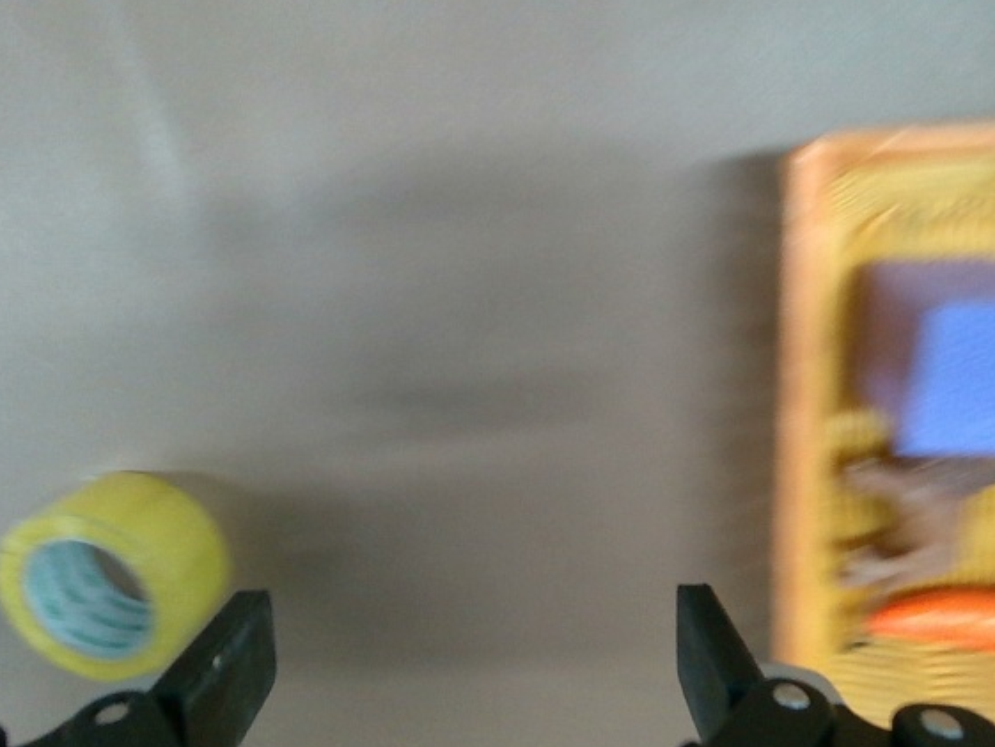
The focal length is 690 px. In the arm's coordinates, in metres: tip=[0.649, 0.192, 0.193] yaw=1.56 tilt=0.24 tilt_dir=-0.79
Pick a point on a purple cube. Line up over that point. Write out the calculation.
Purple cube: at (990, 377)
Spot straight below the gripper: (562, 360)
Gap right in the image ≈ 0.162 m
Gap up in the image ≈ 0.023 m (as if seen from straight overhead; perspective puts the point's pixel below the landing spot)
Image right, in the arm's axes = (cos(yaw), sin(yaw)) = (cos(1.56), sin(1.56)) = (0.011, 1.000)
Image up, in the arm's axes = (-sin(yaw), cos(yaw)) = (-1.000, 0.011)
Move = gap right · image right + gap up · image up = 0.162 · (0.011, 1.000) + 0.023 · (-1.000, 0.011) = (-0.021, 0.162) m
Target = tip + move = (0.649, 0.192) + (-0.021, 0.162) = (0.628, 0.354) m
Length of the move = √((-0.021)² + 0.162²) = 0.163 m
Already lined up (within 0.02 m)? 0.163 ≥ 0.02, so no
